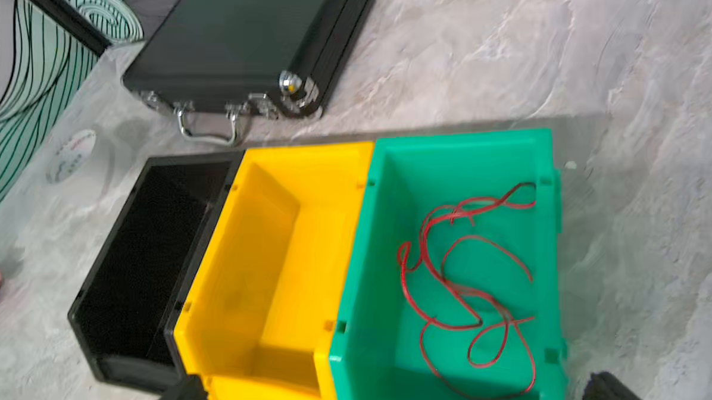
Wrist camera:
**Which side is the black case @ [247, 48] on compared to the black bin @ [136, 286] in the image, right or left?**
right

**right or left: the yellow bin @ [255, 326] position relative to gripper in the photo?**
left

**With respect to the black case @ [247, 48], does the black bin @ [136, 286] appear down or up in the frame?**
down

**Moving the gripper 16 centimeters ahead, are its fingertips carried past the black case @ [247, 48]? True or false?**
false

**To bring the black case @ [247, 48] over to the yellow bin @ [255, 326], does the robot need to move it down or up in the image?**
down

